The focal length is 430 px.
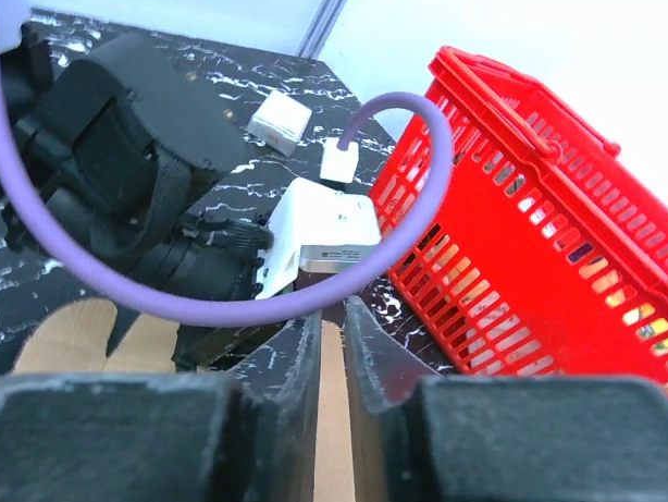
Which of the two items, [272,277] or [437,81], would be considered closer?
[272,277]

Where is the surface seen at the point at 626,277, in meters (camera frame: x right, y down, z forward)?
(0.234, 0.021, 0.335)

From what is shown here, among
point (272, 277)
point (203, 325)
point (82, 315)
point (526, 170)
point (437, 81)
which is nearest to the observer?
point (203, 325)

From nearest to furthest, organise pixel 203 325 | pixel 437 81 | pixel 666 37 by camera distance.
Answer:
1. pixel 203 325
2. pixel 437 81
3. pixel 666 37

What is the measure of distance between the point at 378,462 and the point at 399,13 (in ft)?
2.822

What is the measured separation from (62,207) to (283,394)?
6.91 inches

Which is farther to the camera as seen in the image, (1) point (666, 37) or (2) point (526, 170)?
(1) point (666, 37)

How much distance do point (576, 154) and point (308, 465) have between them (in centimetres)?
63.6

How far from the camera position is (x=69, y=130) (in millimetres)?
174

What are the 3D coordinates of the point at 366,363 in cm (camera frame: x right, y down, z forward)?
(0.7, 2.3, 8.8)

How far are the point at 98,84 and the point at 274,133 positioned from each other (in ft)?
1.414

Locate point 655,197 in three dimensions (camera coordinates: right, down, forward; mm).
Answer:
(421, -70, 546)

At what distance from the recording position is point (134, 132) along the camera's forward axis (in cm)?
16.1

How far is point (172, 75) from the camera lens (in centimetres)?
17.6

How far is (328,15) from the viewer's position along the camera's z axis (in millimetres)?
842

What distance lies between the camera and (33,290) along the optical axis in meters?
0.310

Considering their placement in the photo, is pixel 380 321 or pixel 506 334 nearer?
pixel 506 334

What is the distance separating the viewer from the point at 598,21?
57.6 centimetres

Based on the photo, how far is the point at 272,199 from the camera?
1.703ft

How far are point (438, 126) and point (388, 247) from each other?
5.0 centimetres

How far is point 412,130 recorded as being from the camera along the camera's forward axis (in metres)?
0.449

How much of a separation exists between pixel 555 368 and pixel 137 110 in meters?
0.409

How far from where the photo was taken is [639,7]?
0.545m
